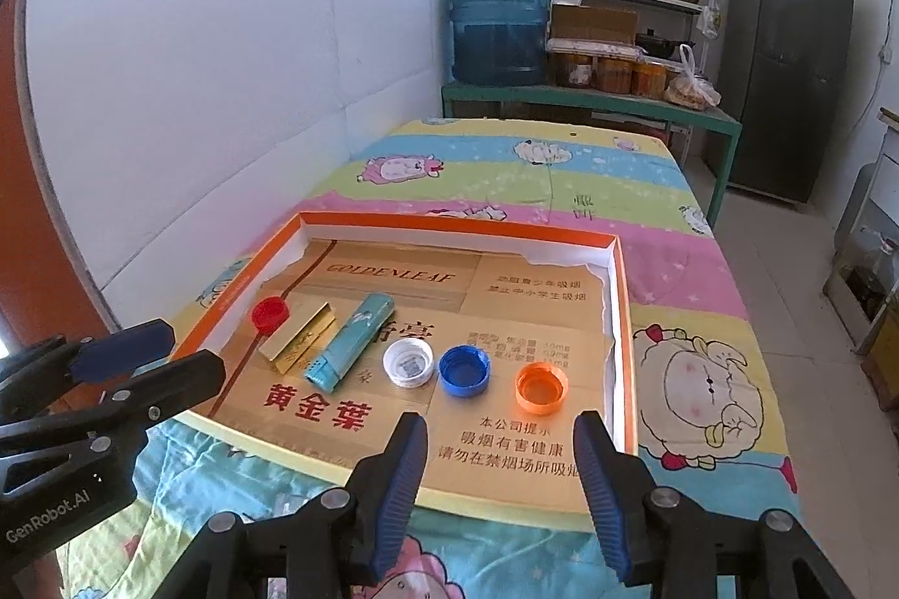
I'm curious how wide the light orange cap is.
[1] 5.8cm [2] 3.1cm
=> 2
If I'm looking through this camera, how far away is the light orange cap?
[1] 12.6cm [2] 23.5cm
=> 2
